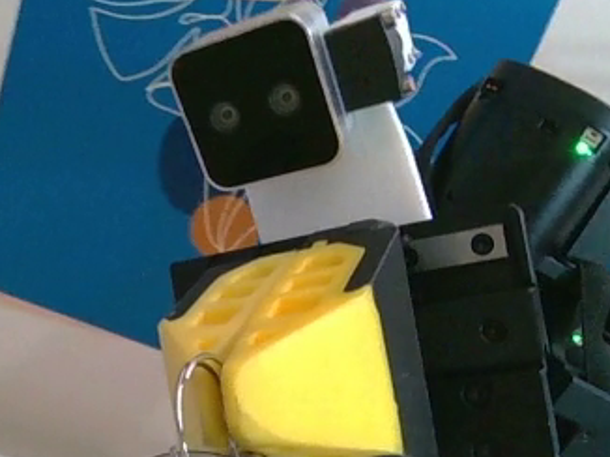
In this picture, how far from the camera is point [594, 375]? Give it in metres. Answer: I'd say 0.283 m.
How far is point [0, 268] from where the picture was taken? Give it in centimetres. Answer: Its depth is about 66.3 cm.
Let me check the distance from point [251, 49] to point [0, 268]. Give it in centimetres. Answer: Around 54.6 cm, point to point.
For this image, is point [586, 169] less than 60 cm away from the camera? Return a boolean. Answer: True
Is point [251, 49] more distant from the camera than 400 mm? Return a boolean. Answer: False
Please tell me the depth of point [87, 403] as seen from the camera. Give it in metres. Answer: I'd estimate 0.695 m.
